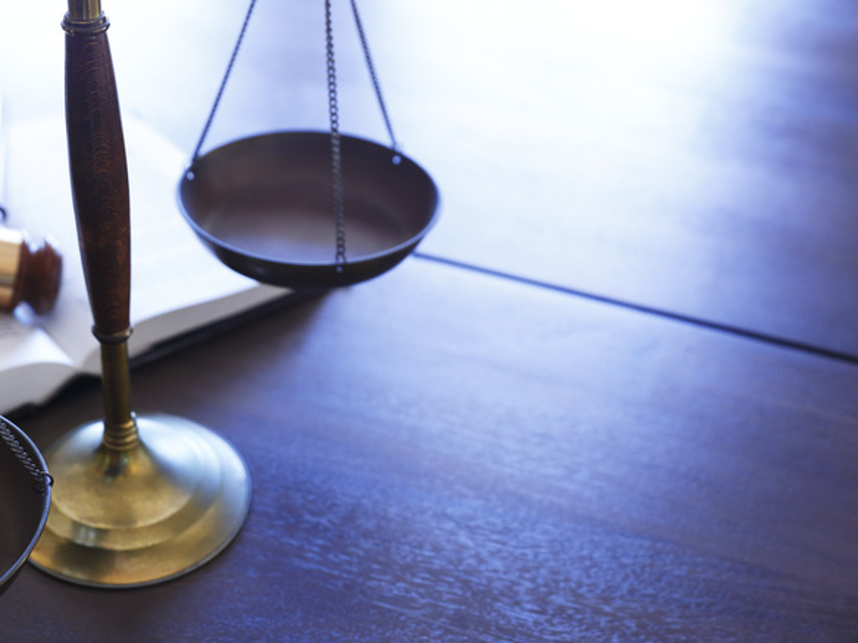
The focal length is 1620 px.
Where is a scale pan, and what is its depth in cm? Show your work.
Pixel: (298, 209)
Endpoints: (181, 203), (434, 215)
Apparent size = sqrt((434 - 181)**2 + (215 - 203)**2) = 253 px
Actual size ~ 13.4 cm
Distance = focal length * actual size / apparent size = 1620 * 13.4 / 253 = 85.8 cm
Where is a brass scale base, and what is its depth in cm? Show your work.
Pixel: (141, 504)
Endpoints: (31, 554), (244, 470)
Apparent size = sqrt((244 - 31)**2 + (554 - 470)**2) = 229 px
Actual size ~ 12.2 cm
Distance = focal length * actual size / apparent size = 1620 * 12.2 / 229 = 86.3 cm
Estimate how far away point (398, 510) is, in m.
0.87
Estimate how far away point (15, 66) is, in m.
1.35
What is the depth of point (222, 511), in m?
0.87
